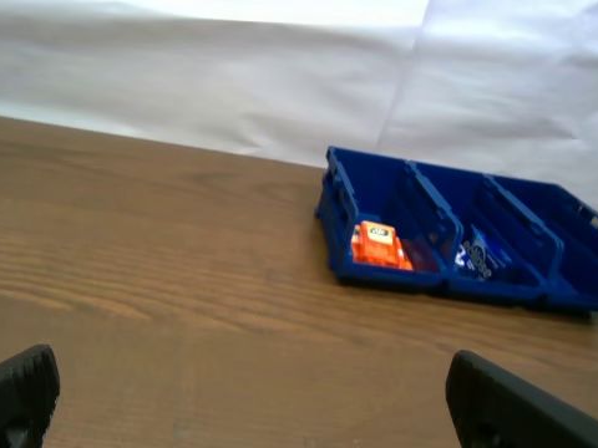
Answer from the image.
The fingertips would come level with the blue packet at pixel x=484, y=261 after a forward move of 28.9 centimeters.
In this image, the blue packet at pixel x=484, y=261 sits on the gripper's right.
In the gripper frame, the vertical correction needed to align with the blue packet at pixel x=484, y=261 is 13.9 centimeters down.
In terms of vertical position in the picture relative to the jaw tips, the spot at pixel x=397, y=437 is further down.
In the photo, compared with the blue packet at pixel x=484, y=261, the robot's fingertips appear lower.
